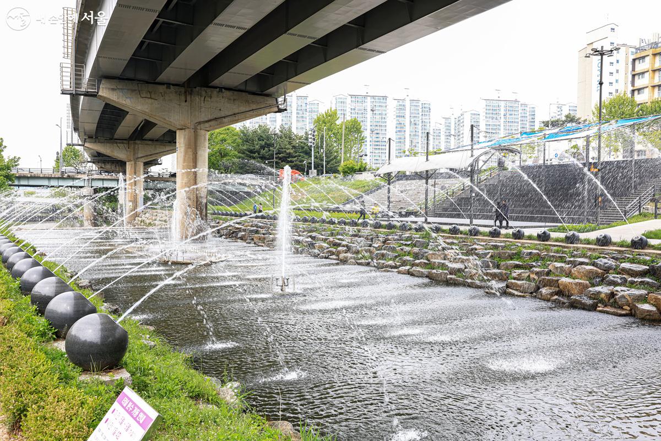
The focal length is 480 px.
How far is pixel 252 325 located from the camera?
10.0 m

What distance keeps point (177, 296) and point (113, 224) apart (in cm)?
4605

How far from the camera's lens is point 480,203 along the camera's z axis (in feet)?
124

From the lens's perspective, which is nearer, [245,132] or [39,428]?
[39,428]

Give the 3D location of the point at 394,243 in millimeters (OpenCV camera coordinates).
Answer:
(2826, 1031, 21109)

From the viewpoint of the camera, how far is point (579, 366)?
7785mm

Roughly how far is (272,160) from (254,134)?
5.28 metres

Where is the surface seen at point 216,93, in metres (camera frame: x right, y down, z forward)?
(-6.19, -6.85, 25.98)

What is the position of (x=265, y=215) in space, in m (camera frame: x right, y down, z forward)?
(-5.52, -0.44, 40.53)

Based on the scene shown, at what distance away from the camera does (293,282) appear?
14.5 m

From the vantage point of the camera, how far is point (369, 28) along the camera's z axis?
16.9 m

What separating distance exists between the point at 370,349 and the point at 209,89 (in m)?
20.9

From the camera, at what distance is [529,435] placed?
5426 millimetres

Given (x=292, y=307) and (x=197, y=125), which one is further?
(x=197, y=125)

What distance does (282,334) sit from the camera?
30.9ft

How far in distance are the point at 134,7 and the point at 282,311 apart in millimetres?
10166

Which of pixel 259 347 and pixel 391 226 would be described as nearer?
pixel 259 347

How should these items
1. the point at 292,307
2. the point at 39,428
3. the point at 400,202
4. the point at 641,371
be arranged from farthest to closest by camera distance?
the point at 400,202, the point at 292,307, the point at 641,371, the point at 39,428

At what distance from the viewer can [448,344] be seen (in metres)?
8.96

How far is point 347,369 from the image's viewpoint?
24.7 ft

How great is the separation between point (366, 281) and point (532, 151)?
4531 centimetres

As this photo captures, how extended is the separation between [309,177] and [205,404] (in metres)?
57.5

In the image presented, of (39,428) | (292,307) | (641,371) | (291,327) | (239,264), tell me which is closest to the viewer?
(39,428)
